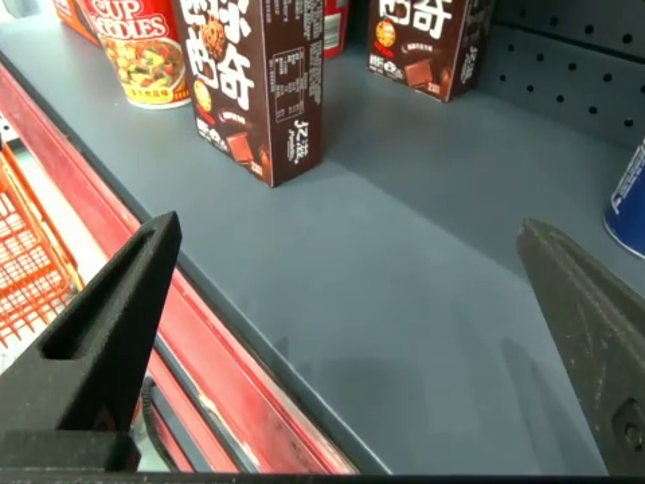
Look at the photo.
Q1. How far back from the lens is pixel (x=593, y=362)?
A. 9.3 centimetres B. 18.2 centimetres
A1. A

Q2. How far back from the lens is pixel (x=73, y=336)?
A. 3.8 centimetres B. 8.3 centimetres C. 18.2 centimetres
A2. B

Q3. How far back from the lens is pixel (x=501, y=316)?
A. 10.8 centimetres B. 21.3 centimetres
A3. B

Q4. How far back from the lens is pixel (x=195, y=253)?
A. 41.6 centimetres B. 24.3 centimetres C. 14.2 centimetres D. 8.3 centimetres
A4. B

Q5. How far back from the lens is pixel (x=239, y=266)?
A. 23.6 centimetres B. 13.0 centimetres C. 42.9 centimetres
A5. A

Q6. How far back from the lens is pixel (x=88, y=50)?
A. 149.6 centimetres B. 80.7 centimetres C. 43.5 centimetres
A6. C

